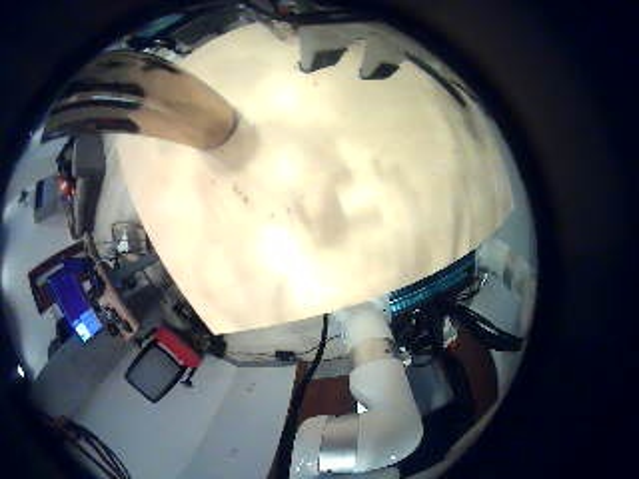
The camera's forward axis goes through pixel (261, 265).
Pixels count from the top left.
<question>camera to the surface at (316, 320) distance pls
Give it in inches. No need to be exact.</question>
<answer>46 in</answer>
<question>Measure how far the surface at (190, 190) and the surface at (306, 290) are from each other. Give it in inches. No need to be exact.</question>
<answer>12 in</answer>
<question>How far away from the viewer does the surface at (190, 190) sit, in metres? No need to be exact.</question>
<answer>0.27 m</answer>
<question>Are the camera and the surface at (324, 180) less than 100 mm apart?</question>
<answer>No</answer>
